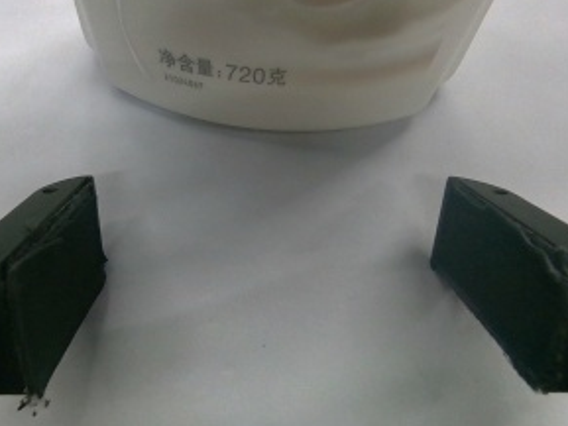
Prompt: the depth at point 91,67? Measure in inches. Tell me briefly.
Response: The depth of point 91,67 is 4.8 inches.

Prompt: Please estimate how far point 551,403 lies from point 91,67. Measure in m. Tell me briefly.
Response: Between point 551,403 and point 91,67, the distance is 0.142 meters.

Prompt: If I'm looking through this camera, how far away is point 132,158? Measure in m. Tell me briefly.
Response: The distance between the lens and point 132,158 is 0.112 meters.

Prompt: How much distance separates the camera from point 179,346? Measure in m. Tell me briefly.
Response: The z-distance from the camera to point 179,346 is 0.094 meters.

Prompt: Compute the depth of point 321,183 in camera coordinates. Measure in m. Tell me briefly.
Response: Measured from the camera, point 321,183 is 0.114 meters away.

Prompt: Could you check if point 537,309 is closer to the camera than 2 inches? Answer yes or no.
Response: No.

